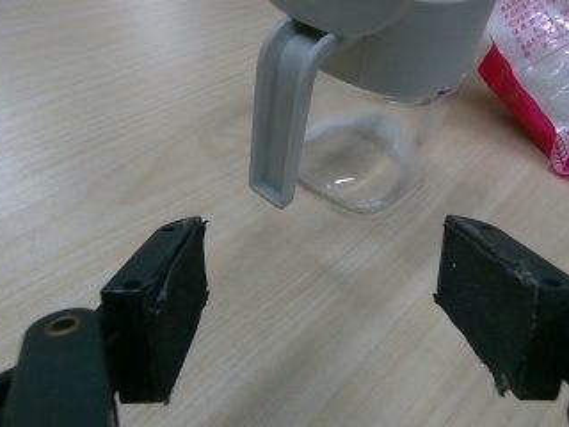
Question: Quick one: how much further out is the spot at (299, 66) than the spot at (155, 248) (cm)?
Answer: 5

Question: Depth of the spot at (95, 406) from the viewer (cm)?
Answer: 5

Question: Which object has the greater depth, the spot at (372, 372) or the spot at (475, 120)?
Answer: spot at (475, 120)

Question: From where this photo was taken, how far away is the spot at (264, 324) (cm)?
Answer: 15

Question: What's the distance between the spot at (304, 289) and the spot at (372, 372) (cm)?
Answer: 4

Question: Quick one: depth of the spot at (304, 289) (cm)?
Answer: 16

